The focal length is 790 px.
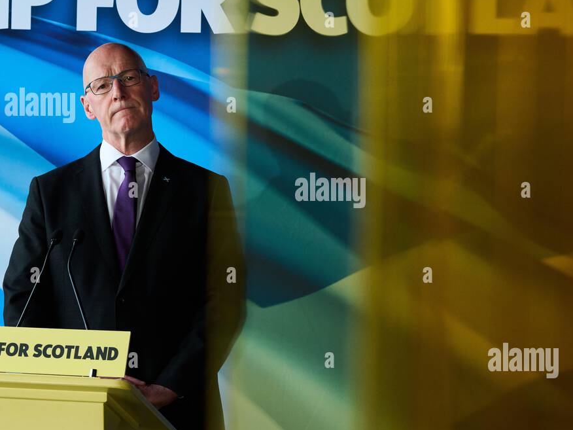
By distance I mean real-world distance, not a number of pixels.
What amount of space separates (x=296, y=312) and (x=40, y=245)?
100 centimetres

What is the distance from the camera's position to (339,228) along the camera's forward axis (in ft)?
9.96

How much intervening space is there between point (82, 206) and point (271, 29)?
99 centimetres

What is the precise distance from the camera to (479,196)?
301 centimetres

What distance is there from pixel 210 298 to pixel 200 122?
673mm

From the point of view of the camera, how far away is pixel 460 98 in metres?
3.02

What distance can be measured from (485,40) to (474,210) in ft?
2.16

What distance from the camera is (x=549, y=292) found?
3.00 metres

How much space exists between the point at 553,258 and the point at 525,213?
205mm

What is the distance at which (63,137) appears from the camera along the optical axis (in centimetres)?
309

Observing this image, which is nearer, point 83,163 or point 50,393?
point 50,393

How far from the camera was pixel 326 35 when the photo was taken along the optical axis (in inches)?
120

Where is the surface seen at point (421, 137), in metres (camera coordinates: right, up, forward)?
(0.52, 0.30, 3.02)

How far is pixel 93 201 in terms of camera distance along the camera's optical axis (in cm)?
305

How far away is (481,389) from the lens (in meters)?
3.01

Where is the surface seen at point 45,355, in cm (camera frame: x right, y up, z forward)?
(-75, -44, 250)

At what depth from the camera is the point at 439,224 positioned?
301cm

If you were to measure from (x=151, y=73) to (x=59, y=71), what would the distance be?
35cm

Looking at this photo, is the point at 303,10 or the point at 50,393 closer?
the point at 50,393

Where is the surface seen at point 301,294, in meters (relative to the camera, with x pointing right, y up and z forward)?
(0.06, -0.30, 3.03)
